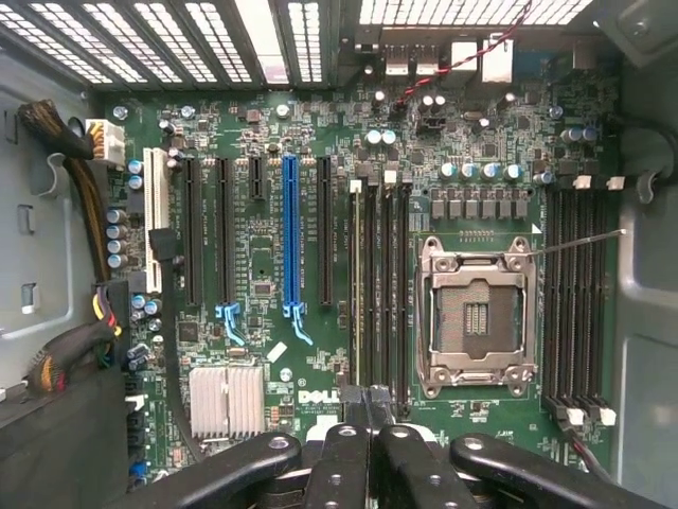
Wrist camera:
How far is the spot at pixel (90, 293) from where the picture was taken?
a: 13 cm
b: 6 cm
c: 3 cm
d: 25 cm
Answer:
d
When you look at this photo, can you tell me which of the two, the spot at pixel (42, 418) or the spot at pixel (315, 86), is positioned farther away from the camera that took it?
a: the spot at pixel (315, 86)
b: the spot at pixel (42, 418)
Answer:
a
How far is the spot at pixel (148, 162) from where the picture was taken?
a: 24 cm
b: 45 cm
Answer:
a
what is distance of the spot at pixel (323, 403) to the camera
a: 42 cm
b: 105 cm
c: 67 cm
d: 27 cm
Answer:
d
I need to know: is the spot at pixel (222, 406) over 60 cm from the camera?
a: No
b: Yes
Answer:
a
What is the distance between the spot at pixel (323, 403) and the spot at pixel (222, 406), measured point to point?
a: 4 cm
b: 6 cm
Answer:
b
